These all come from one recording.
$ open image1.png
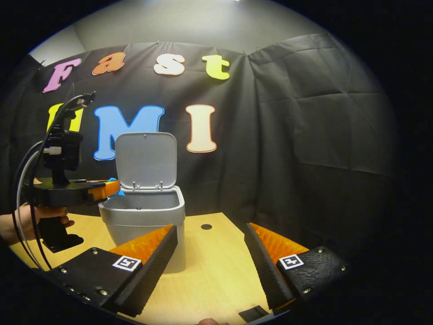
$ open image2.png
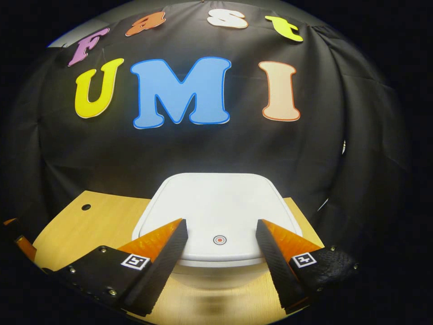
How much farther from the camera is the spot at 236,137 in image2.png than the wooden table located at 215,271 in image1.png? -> 0.168m.
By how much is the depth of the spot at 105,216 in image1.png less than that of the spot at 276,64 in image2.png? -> 0.171m.
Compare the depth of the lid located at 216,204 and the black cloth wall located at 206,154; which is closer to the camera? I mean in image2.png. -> The lid.
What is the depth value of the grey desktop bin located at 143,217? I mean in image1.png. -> 0.244m.
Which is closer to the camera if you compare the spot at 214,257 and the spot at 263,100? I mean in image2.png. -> The spot at 214,257.
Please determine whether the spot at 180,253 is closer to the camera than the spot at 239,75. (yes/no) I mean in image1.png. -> Yes.
